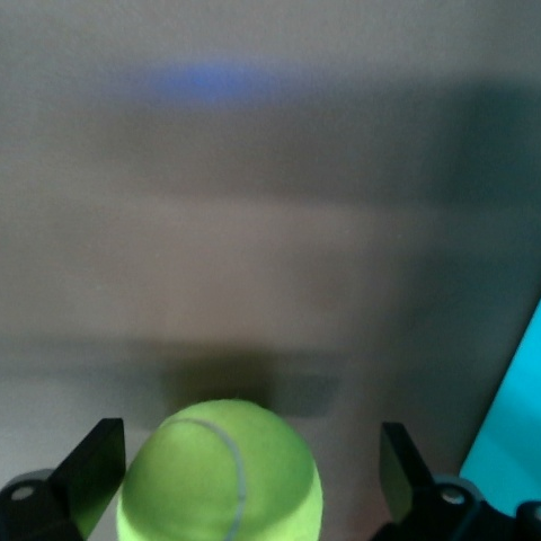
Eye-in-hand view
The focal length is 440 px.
### In this image, how far are the gripper's fingertips from the tennis ball? A rough figure will do. Spell it out.
four centimetres

